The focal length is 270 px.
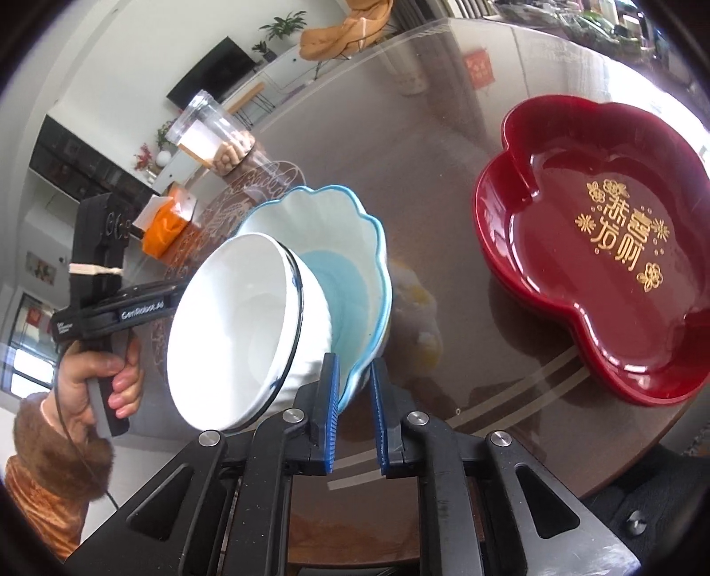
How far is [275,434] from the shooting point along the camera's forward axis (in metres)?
0.069

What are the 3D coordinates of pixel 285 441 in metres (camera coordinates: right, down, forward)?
(-0.019, 0.042, 0.069)

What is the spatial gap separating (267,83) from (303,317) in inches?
110.03

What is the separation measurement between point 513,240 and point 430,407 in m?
0.100

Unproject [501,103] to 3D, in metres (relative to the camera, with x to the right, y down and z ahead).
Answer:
(0.148, -0.186, 0.189)

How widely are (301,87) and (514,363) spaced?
8.316ft

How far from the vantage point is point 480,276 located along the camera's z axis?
15.0cm

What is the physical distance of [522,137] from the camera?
120mm

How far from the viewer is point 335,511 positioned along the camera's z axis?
5.31 inches

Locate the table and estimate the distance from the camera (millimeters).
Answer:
[435,146], 209 millimeters

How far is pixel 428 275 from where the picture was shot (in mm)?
169

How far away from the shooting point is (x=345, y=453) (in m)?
0.150

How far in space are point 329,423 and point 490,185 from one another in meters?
0.125

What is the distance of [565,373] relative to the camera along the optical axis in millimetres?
105

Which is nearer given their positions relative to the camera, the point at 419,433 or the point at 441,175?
the point at 419,433

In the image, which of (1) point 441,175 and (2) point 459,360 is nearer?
(2) point 459,360

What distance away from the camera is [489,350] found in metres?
0.132
